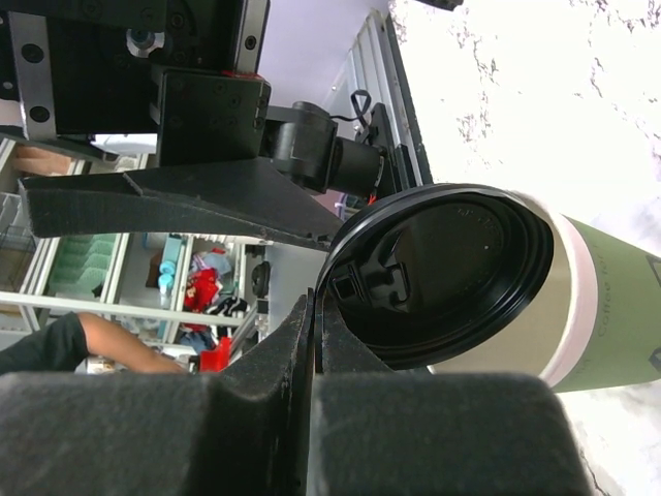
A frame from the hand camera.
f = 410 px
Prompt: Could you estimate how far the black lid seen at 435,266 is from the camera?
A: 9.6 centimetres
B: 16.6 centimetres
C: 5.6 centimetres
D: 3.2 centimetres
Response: B

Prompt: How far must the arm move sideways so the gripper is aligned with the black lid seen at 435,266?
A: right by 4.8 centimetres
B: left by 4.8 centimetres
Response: A

